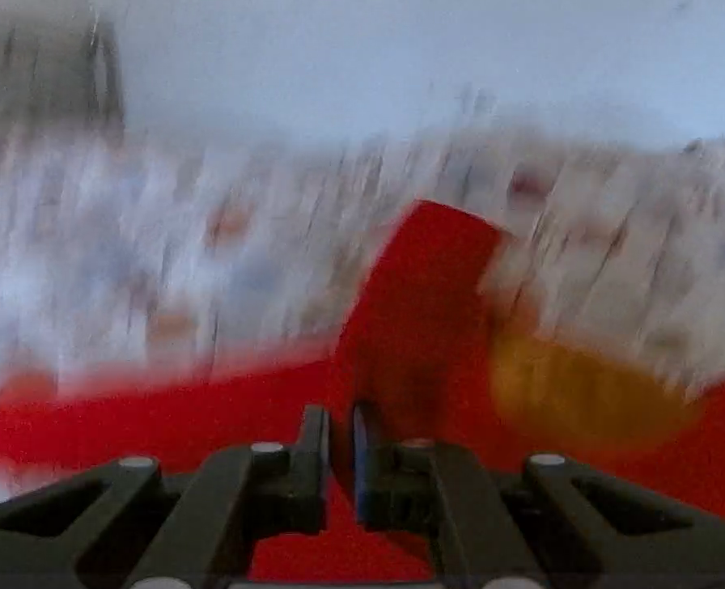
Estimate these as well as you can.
Tell me the distance from the viewpoint to pixel (169,102). I need it in meters.
=> About 1.697 metres.
the depth at pixel (476,559), in meters?
=> About 0.065 metres.
Can you tell how far pixel (506,169) is from the camera, in meters?
=> About 0.536 metres.
Estimate how far from the lens pixel (701,17) is. I need it in meters.
=> About 1.006 metres.
I need to know if pixel (325,141) is closer than 0.78 metres to the camera. Return a boolean.
=> False
